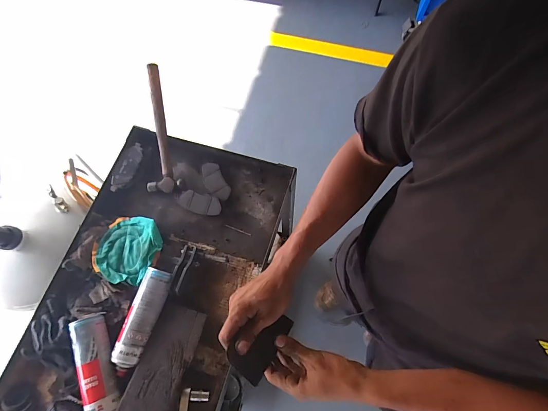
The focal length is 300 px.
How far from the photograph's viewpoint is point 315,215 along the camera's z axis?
1.577 ft

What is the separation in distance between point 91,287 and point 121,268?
8.8cm

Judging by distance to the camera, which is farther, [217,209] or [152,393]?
[217,209]

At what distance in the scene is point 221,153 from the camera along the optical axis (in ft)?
2.552

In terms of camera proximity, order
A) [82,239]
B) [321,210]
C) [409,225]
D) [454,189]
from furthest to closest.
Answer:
[82,239] → [321,210] → [409,225] → [454,189]

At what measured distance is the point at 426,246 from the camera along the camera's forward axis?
30.3 centimetres

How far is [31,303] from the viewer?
2.712 ft

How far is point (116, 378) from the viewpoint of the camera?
2.017 ft

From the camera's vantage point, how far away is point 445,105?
22.9 centimetres

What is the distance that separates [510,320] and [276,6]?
2.612 metres

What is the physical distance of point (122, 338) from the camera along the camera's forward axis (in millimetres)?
620

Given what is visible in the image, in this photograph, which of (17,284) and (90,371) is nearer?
(90,371)

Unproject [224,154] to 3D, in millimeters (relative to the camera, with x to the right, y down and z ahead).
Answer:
(-129, -132, 777)

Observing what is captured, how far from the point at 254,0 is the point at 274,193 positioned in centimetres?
216.6

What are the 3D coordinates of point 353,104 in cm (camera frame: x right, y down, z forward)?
(59.9, -75.6, 223.9)

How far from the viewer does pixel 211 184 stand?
763mm

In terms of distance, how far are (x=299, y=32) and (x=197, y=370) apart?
2.212m

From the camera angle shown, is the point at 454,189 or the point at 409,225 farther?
the point at 409,225

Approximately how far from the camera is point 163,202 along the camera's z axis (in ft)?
2.522

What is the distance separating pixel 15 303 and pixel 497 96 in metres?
1.111

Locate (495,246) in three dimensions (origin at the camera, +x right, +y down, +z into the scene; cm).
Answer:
(16.9, 3.1, 22.8)

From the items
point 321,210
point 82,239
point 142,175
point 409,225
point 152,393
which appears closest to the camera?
point 409,225

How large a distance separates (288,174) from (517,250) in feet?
1.881
